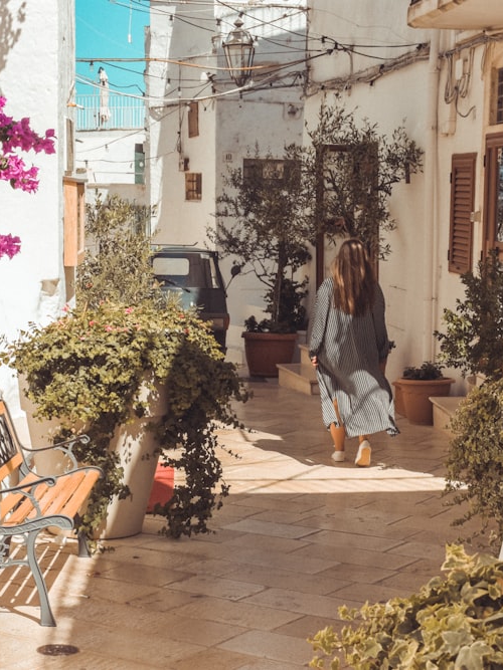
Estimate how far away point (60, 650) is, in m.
5.14
